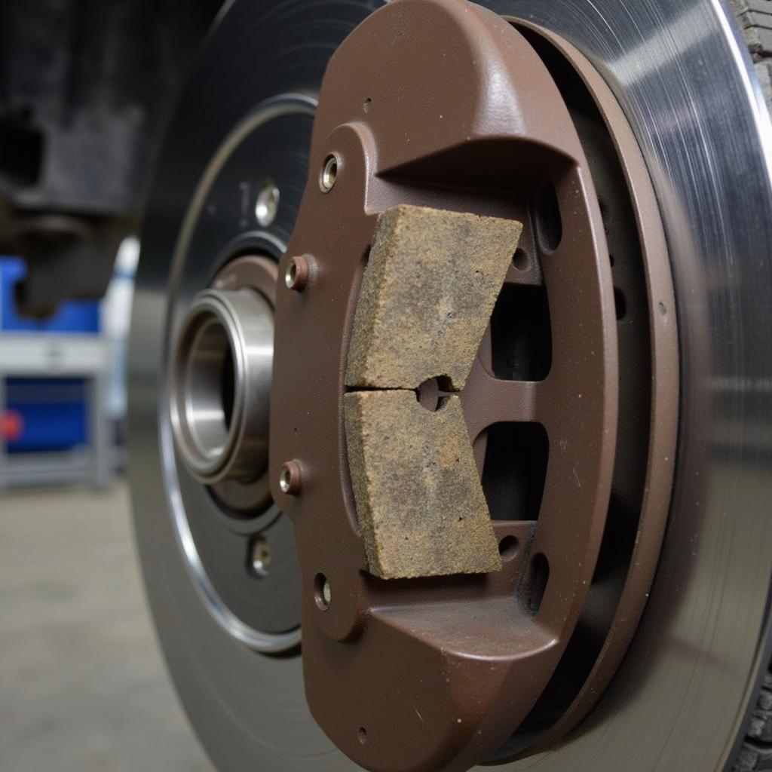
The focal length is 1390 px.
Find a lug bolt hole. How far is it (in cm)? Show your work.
Position in the image: (267, 203)
Edge pixels: (263, 227), (271, 180)
Span in pixels = √((271 - 263)² + (227 - 180)²) = 48 px
Actual span ≈ 1.8 cm
Distance = focal length × actual span / span in pixels = 1390 × 1.8 / 48 = 52.1 cm
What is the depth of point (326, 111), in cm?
44.0
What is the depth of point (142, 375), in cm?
64.8
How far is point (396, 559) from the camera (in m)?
0.38
